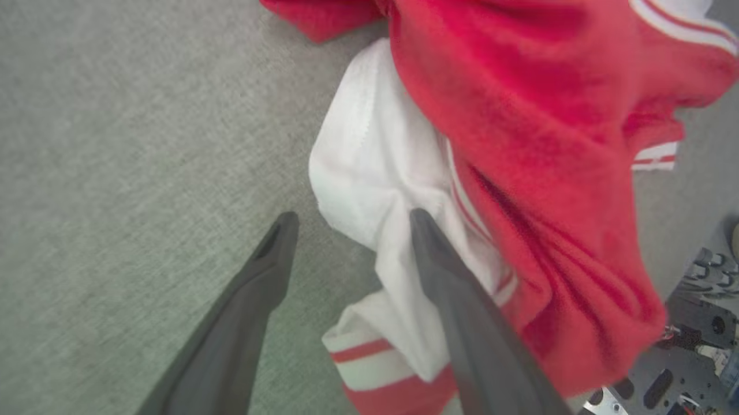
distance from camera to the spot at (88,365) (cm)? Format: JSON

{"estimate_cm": 9.3}

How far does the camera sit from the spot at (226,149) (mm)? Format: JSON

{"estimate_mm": 109}

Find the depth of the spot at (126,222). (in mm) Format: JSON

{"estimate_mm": 101}

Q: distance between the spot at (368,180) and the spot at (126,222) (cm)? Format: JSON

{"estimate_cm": 9.0}

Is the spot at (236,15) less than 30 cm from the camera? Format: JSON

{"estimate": true}

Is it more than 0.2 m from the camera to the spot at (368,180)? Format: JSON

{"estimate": false}

